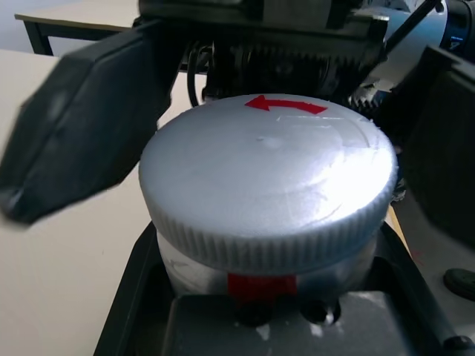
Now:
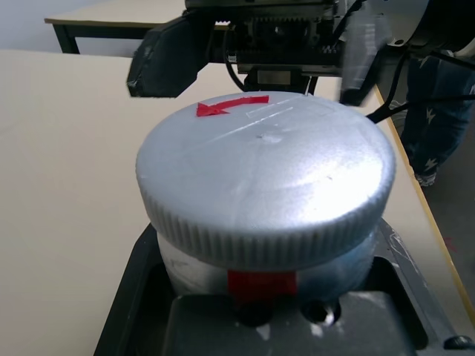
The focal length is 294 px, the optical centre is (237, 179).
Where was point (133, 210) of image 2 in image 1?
[100, 231]
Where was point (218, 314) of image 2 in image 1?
on the gripper
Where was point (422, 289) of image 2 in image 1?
on the gripper
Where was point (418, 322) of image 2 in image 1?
on the gripper
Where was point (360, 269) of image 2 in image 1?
on the gripper
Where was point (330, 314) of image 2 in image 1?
on the gripper
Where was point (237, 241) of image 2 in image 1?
on the gripper
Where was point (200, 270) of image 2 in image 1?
on the gripper
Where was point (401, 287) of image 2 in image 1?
on the gripper
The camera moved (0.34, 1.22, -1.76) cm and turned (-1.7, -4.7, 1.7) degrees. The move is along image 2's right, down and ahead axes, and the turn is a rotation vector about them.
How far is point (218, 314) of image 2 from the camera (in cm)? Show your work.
In image 1: it moves with the camera, so can't triangulate
Depth by eye ≈ 6.1 cm
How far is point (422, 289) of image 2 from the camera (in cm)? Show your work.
In image 1: it moves with the camera, so can't triangulate
Depth by eye ≈ 7.0 cm
